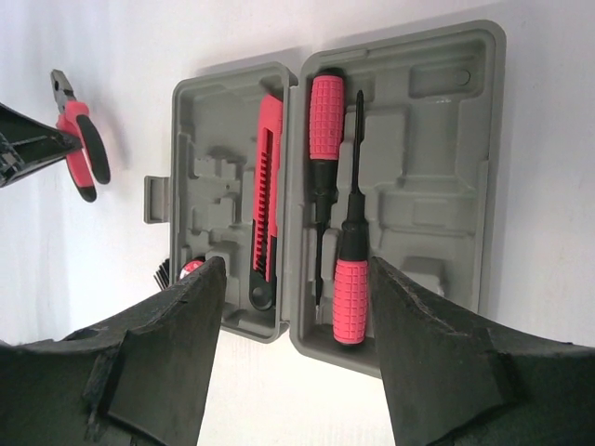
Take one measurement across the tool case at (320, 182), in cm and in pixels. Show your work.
True size ≈ 19.9 cm
Opposite edges: (308, 355), (330, 50)
Apparent size = √((330 - 308)² + (355 - 50)²) = 306 px
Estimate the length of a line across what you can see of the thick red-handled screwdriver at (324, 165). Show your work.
True size ≈ 15.8 cm
Opposite edges: (318, 312), (328, 73)
Apparent size = √((328 - 318)² + (312 - 73)²) = 239 px
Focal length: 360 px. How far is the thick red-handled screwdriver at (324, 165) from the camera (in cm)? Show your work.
Distance from the camera = focal length · true size / apparent size = 360 · 15.8 / 239 = 23.8 cm
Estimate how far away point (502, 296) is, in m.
0.201
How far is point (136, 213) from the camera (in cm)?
38.2
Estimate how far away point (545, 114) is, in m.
0.187
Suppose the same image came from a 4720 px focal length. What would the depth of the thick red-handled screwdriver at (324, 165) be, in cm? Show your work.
Distance from the camera = focal length · true size / apparent size = 4720 · 15.8 / 239 = 312.0 cm
